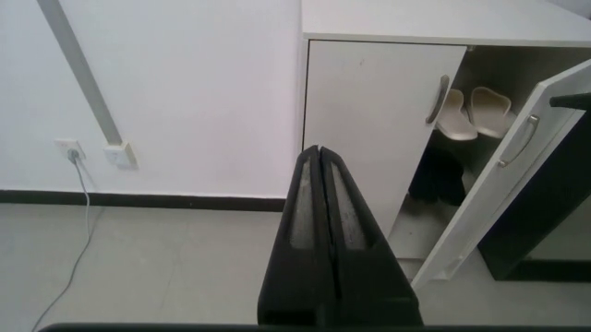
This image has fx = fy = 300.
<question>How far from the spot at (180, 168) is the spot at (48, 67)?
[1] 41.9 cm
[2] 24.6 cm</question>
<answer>1</answer>
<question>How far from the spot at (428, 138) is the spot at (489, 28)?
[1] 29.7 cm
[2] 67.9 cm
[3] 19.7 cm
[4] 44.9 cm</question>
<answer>3</answer>
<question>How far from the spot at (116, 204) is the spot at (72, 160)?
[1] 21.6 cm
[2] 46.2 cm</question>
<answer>1</answer>
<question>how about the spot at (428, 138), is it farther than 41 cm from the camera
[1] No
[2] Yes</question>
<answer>2</answer>
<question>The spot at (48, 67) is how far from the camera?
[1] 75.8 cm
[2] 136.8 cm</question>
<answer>1</answer>
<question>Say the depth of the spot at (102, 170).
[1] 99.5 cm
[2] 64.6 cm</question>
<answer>1</answer>
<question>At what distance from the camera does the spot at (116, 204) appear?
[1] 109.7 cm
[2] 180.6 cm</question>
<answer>1</answer>
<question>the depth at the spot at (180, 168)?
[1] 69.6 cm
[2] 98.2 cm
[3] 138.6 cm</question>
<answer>2</answer>
